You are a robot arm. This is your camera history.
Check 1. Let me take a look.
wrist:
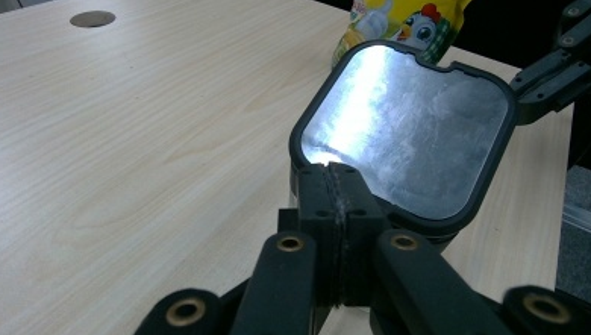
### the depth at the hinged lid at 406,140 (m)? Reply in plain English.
Approximately 0.145 metres.

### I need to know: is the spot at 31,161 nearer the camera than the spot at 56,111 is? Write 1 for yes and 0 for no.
1

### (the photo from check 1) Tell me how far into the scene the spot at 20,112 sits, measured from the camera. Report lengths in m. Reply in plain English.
Its depth is about 0.266 metres.

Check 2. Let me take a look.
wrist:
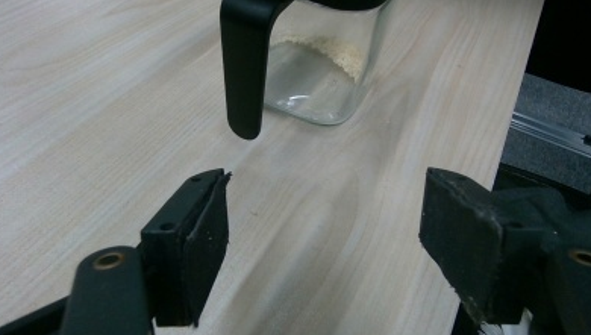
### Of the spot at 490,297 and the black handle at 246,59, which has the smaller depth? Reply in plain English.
The spot at 490,297, it seems.

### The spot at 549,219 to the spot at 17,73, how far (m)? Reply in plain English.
My estimate is 0.360 metres.

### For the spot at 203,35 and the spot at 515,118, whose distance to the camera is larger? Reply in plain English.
I think the spot at 515,118.

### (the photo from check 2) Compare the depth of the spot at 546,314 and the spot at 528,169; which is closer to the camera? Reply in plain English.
Pretty sure it's the spot at 546,314.

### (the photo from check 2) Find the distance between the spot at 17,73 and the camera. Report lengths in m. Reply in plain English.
Somewhere near 0.184 metres.

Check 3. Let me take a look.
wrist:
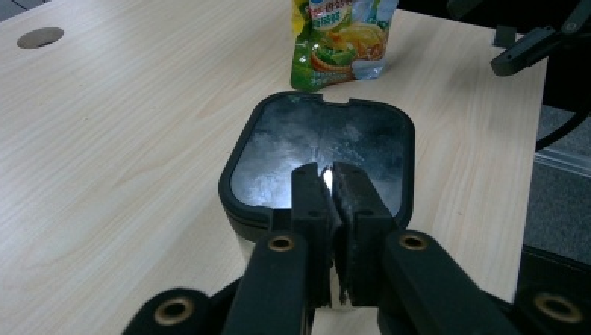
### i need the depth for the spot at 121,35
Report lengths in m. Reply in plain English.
Around 0.374 metres.

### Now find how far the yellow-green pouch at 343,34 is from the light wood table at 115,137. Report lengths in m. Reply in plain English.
Around 0.204 metres, point to point.

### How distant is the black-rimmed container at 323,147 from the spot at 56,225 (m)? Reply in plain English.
They're about 0.194 metres apart.

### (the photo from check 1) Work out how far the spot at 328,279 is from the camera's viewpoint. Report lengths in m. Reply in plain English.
0.081 metres or so.

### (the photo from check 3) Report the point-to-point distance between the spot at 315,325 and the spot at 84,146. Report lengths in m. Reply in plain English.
Close to 0.224 metres.

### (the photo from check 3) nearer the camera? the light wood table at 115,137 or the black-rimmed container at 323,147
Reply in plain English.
The closer one is the black-rimmed container.

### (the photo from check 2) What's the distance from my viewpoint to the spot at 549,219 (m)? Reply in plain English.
0.240 metres.

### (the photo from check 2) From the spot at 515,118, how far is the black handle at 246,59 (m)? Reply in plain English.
That's roughly 1.189 metres.

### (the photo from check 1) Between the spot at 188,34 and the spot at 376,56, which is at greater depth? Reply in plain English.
Probably the spot at 188,34.

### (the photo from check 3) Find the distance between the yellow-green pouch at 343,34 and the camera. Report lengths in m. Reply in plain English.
0.271 metres from the camera.

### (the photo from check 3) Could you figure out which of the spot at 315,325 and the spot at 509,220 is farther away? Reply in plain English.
The spot at 509,220 lies farther out.

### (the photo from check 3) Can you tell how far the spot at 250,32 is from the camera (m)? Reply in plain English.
That's 0.371 metres.

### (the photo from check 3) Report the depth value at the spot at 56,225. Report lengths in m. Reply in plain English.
About 0.218 metres.

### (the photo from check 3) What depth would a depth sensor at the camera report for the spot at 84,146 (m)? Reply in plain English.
The depth is 0.263 metres.

